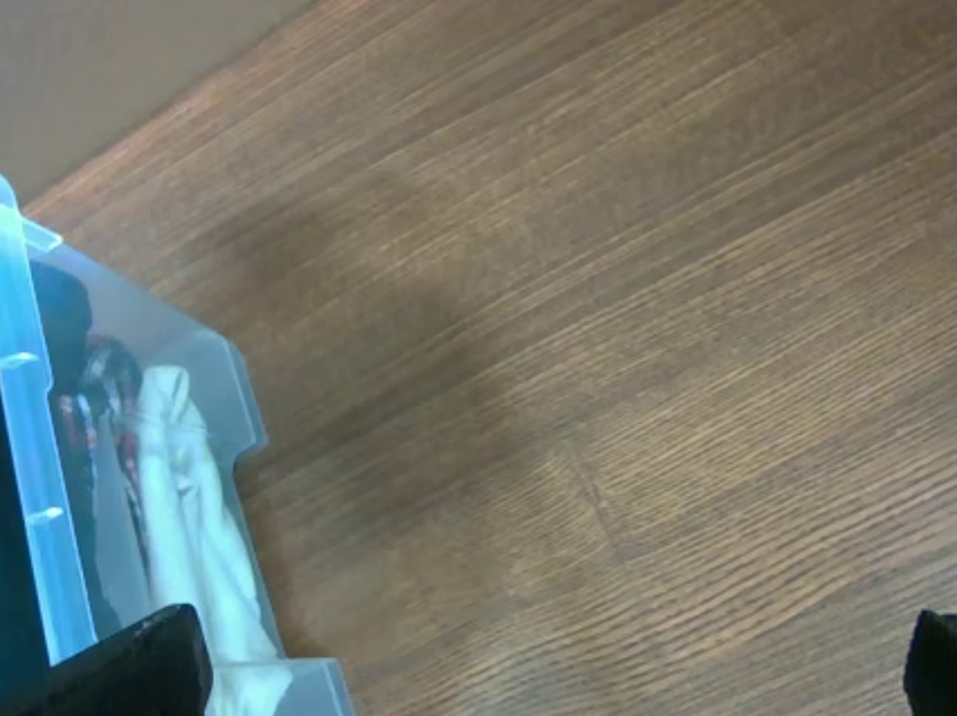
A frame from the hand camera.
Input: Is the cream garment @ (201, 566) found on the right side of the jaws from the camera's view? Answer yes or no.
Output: no
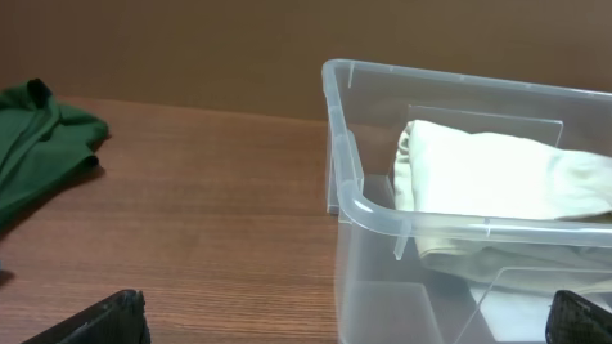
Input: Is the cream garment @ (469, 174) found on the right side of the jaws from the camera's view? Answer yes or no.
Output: yes
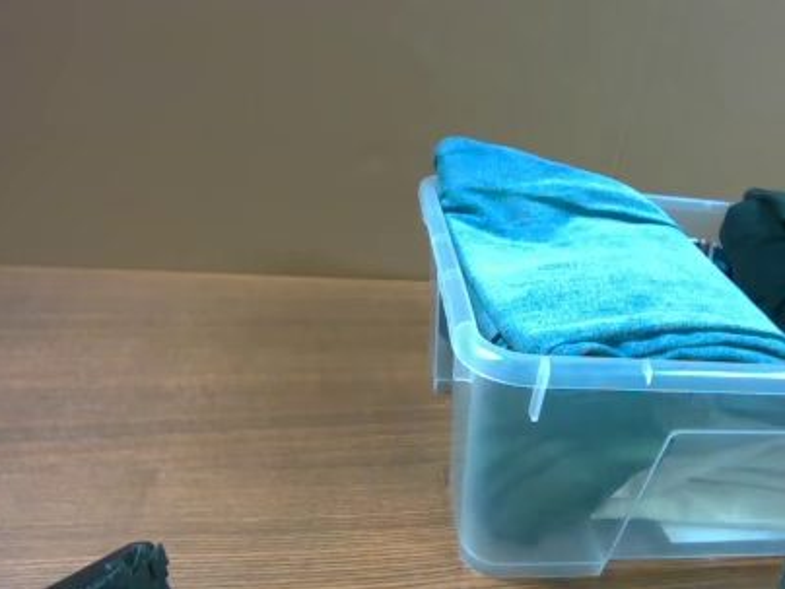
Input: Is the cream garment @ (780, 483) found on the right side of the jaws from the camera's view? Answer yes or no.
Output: yes
